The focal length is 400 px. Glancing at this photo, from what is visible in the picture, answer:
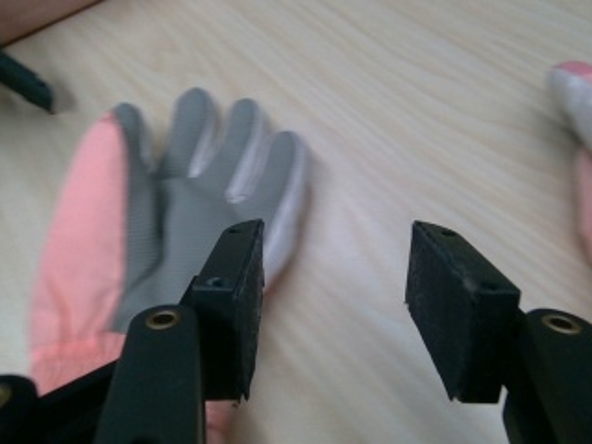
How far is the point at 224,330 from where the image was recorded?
0.072 m

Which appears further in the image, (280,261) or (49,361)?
(280,261)

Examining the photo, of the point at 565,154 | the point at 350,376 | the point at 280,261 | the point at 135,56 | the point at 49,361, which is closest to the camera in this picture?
the point at 49,361

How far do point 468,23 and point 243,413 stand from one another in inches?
11.33

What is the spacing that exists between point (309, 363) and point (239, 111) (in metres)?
0.134

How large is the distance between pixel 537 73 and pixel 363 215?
0.153 metres

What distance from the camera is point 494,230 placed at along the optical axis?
0.201 metres

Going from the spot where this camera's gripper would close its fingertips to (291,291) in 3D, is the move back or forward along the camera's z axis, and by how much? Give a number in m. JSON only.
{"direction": "forward", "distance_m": 0.083}

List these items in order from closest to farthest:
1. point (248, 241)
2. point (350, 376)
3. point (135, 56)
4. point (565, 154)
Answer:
point (248, 241), point (350, 376), point (565, 154), point (135, 56)

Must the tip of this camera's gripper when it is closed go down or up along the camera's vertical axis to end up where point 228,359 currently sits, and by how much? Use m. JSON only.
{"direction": "down", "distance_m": 0.019}

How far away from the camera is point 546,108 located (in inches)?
9.32

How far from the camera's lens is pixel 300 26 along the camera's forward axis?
297 millimetres

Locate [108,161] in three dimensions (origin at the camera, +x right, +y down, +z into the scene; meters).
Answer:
(-0.086, -0.028, 0.185)

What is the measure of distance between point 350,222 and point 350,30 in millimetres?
160

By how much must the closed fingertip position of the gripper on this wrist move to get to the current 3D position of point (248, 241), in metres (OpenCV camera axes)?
(-0.020, -0.002, -0.022)

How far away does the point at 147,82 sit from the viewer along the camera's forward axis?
0.923 ft

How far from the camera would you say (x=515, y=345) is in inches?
2.70

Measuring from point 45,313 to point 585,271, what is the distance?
0.237 metres

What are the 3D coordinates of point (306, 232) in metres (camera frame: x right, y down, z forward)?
(0.005, 0.005, 0.210)

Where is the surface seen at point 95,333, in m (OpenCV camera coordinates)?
(-0.077, 0.043, 0.155)

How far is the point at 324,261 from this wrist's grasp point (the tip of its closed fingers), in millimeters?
90

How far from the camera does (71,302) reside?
0.159 meters

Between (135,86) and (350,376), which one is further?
(135,86)

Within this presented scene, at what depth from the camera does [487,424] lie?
159 millimetres

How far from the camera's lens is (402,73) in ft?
0.861

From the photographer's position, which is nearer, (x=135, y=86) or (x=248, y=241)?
(x=248, y=241)

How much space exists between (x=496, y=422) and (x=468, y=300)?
122mm
